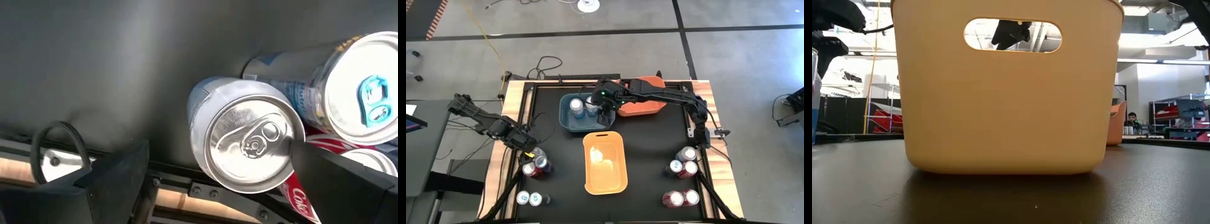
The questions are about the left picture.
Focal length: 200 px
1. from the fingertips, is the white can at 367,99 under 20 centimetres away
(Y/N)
Y
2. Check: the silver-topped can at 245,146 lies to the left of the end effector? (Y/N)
N
